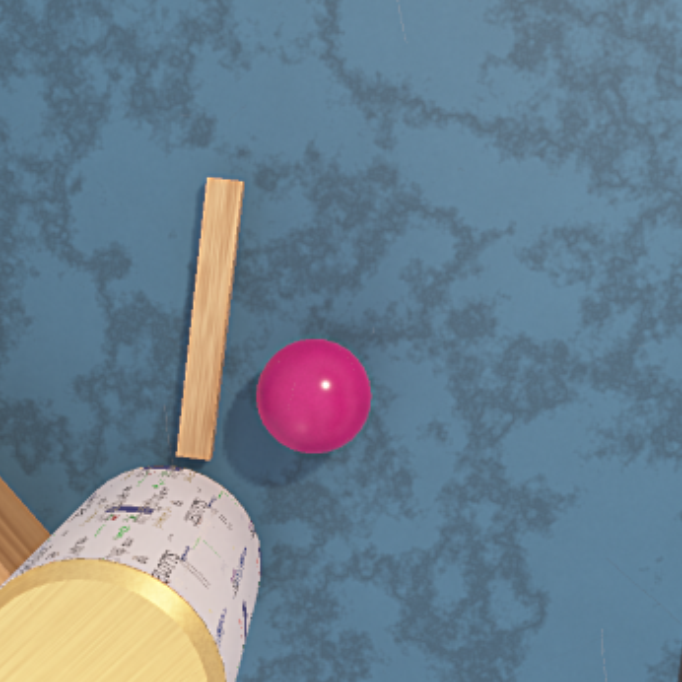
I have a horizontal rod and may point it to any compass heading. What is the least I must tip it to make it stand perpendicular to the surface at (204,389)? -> roughly 90 deg
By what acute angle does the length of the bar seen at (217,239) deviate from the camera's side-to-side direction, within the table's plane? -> roughly 82 deg
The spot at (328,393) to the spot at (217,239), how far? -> roughly 2.8 inches
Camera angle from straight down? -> roughly 6 deg
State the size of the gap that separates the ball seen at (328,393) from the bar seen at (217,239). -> roughly 0.7 inches
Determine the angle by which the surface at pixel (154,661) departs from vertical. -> roughly 90 deg
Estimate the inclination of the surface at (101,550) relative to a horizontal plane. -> roughly 89 deg
